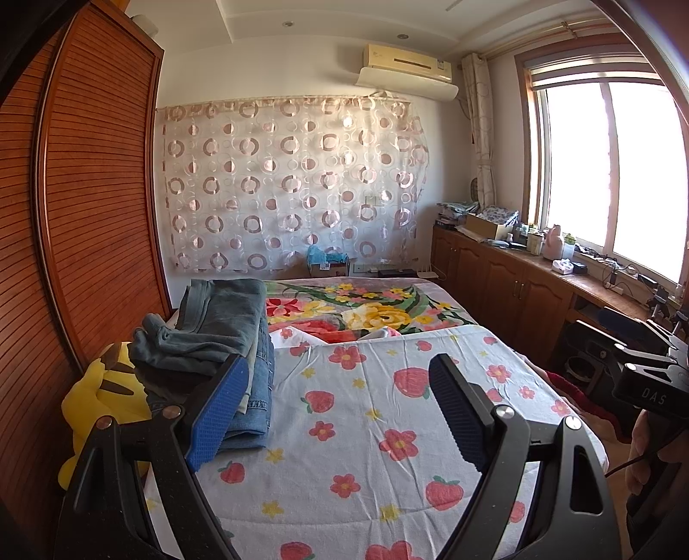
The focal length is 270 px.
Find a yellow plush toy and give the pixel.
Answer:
[101, 400]

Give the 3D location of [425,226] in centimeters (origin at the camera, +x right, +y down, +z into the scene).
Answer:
(82.5, -61.7, 237.8)

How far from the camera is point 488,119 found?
5.622ft

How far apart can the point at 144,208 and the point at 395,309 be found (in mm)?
1366

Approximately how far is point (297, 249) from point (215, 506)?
2.139 meters

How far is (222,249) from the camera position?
83.66 inches

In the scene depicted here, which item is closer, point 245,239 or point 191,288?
point 191,288

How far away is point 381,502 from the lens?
0.237 m

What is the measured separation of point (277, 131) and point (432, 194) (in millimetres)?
1493

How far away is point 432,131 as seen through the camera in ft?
6.715

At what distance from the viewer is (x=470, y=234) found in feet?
6.273

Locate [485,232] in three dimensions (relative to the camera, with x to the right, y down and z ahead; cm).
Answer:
(112.3, -45.7, 178.9)

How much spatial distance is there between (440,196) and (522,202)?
0.807 m

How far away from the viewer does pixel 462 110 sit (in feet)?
6.542

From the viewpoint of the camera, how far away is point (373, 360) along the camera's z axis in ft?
1.595

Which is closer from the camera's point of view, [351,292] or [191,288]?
[191,288]

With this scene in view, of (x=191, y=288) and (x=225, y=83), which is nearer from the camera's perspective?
(x=191, y=288)

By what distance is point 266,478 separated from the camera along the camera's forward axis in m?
0.259
